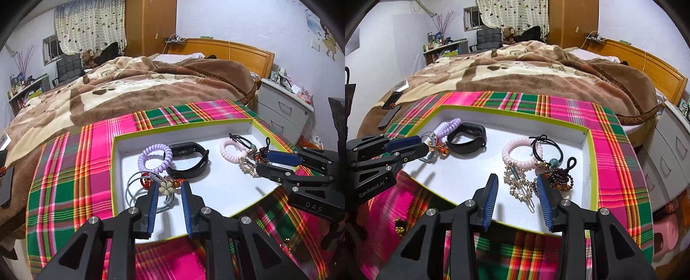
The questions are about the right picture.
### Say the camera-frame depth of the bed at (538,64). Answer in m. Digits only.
0.741

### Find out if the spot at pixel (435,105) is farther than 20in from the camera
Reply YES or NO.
NO

